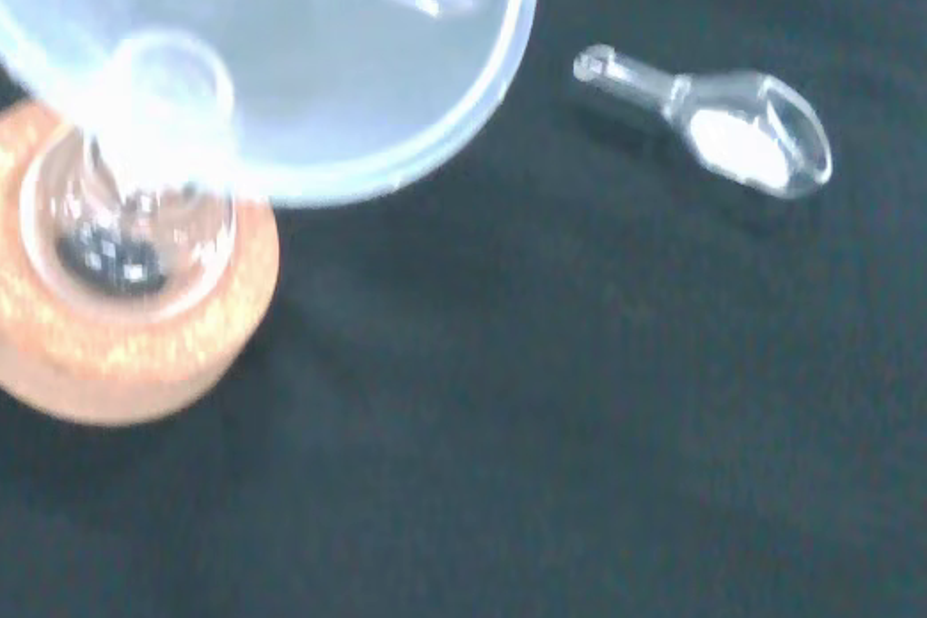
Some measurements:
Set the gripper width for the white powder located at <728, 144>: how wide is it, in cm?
2.2 centimetres
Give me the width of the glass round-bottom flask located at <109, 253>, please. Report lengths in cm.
3.1 centimetres
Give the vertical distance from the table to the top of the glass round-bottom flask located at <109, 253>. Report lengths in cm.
4.7 centimetres
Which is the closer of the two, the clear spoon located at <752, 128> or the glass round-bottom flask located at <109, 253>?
the glass round-bottom flask
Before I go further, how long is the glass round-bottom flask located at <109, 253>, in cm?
4.9 centimetres
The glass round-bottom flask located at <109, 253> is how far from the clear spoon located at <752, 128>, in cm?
25.8 centimetres
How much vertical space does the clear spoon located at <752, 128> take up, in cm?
2.1 centimetres
